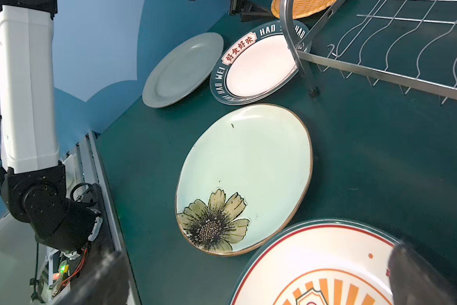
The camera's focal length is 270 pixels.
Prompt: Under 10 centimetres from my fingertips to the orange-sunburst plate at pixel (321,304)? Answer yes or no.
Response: No.

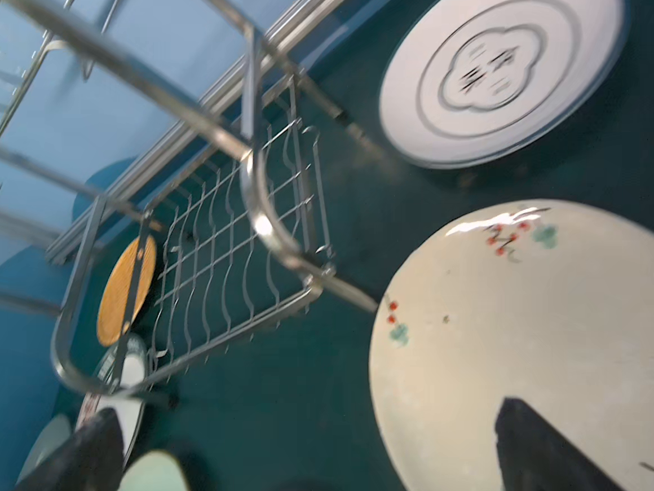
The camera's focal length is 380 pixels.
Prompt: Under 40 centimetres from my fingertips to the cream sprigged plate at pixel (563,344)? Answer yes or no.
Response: Yes.

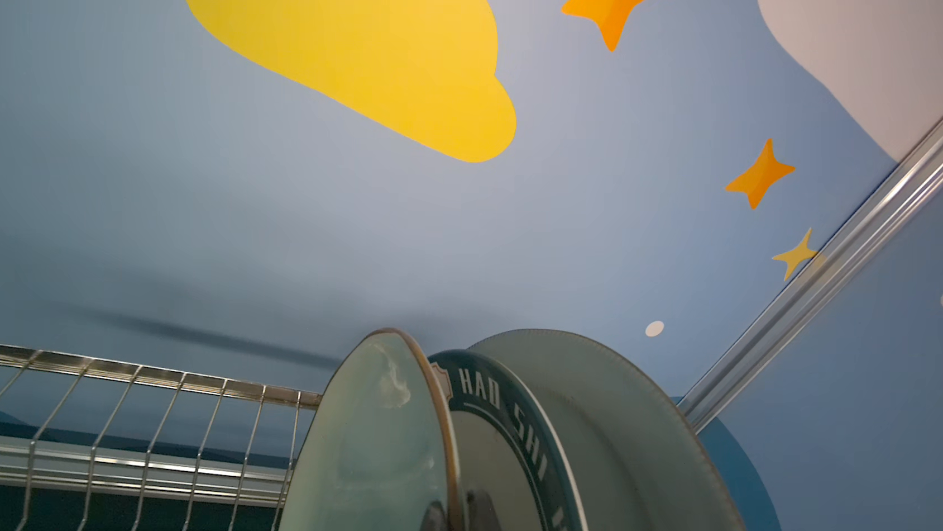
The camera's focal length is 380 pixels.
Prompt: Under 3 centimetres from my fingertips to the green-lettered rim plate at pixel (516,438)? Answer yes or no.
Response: No.

